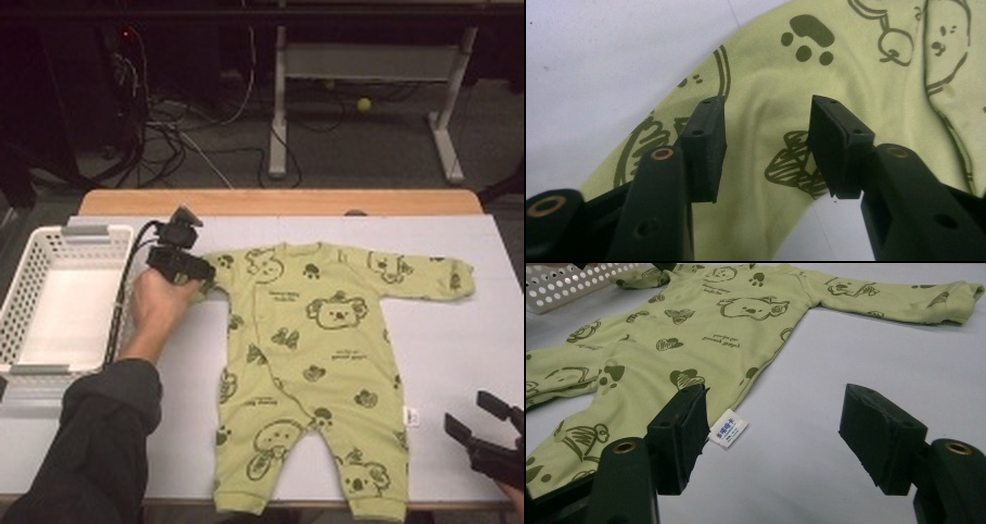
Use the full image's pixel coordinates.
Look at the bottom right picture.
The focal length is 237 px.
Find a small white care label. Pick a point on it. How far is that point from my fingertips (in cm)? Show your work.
Where the fingertips would meet: pixel (774, 407), depth ≈ 11.2 cm
Small white care label: pixel (727, 427), depth ≈ 16.9 cm
Ahead = object depth - fingertip depth = 16.9 - 11.2 = 5.7 cm
Right of the fingertips ≈ -2.9 cm
Down from the fingertips ≈ 1.8 cm
Straight-line distance = sqrt(ahead^2 + right^2 + down^2) = sqrt(5.7^2 + (-2.9)^2 + 1.8^2) = 6.6 cm
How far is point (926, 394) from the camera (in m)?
0.174
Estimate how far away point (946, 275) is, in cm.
31.6
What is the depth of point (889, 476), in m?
0.073
